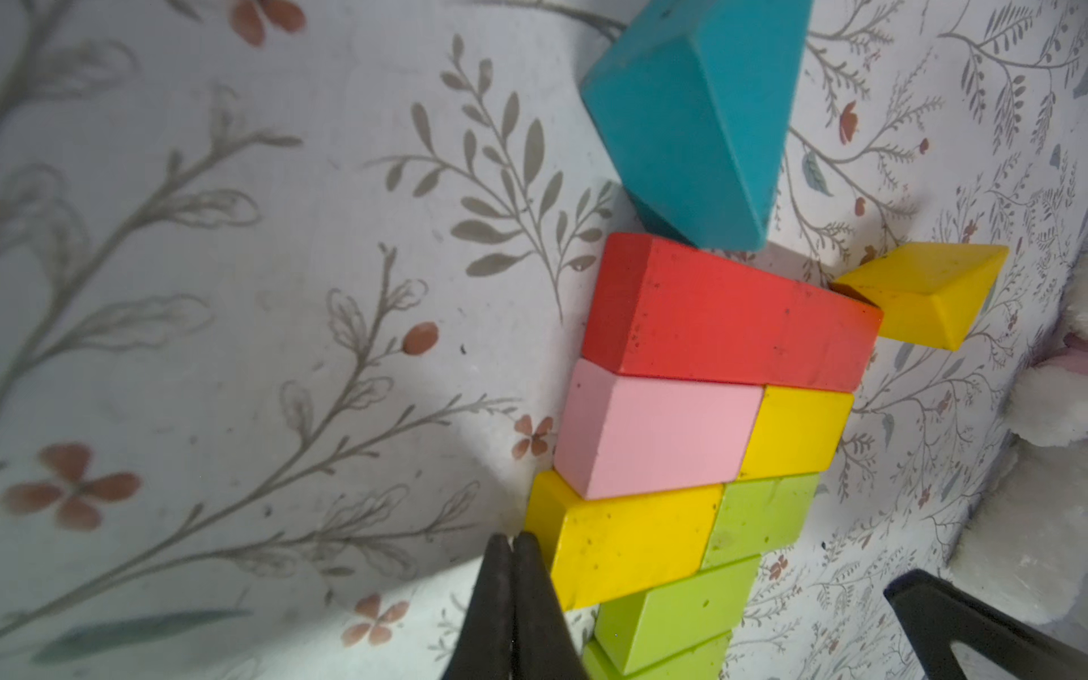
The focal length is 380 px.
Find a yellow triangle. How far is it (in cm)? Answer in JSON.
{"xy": [925, 295], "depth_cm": 12.2}
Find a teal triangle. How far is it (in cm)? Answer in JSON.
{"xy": [696, 117], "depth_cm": 6.5}
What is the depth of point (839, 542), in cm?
21.7
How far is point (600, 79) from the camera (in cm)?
7.3
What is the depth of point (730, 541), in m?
0.126
